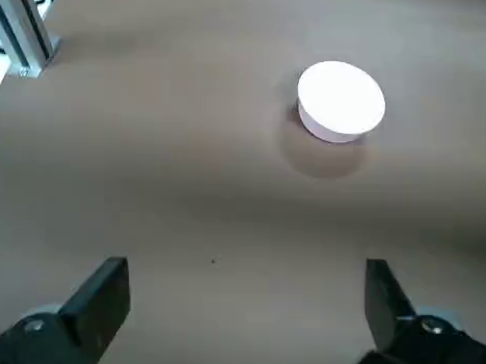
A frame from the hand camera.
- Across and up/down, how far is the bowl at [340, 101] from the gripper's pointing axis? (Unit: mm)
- right by 92 mm, up by 46 mm
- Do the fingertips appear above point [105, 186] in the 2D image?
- no
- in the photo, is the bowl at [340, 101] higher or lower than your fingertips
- higher
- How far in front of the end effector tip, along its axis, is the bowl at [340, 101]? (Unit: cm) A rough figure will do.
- about 39 cm
